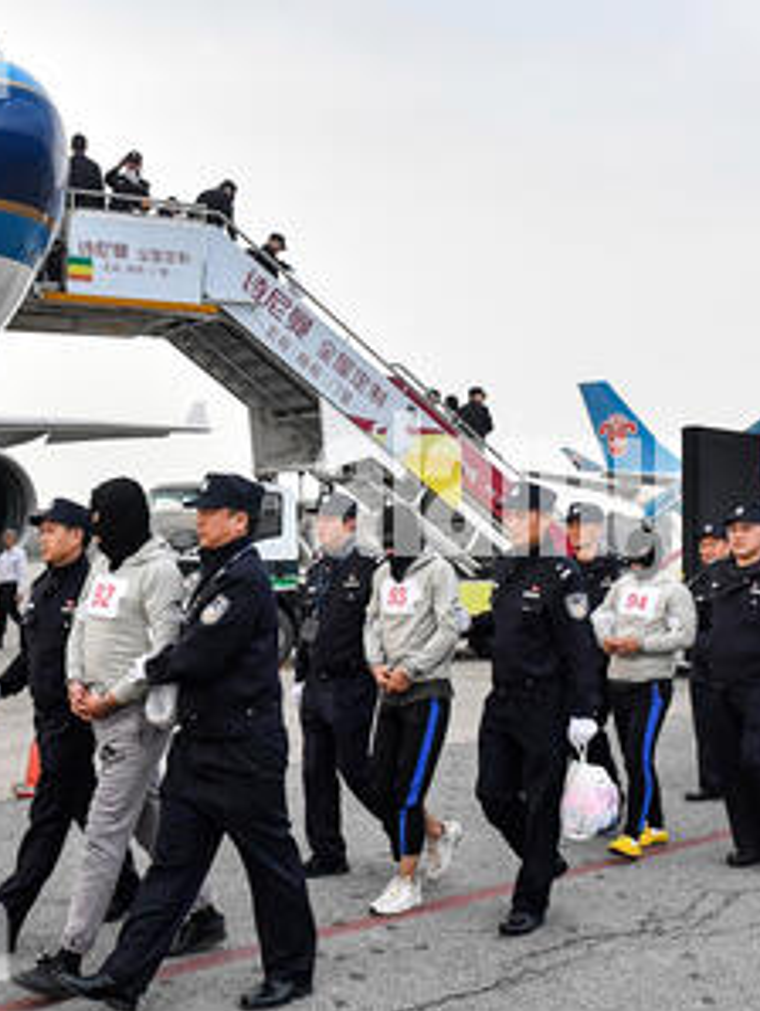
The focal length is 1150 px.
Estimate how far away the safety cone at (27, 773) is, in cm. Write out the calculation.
Edges: (36, 739), (16, 799)
Real size ≈ 37.9 cm
Size in the image = √((36 − 16)² + (799 − 739)²) = 63 px
Depth = focal length × real size ÷ size in the image = 1150 × 37.9 ÷ 63 = 691.8 cm
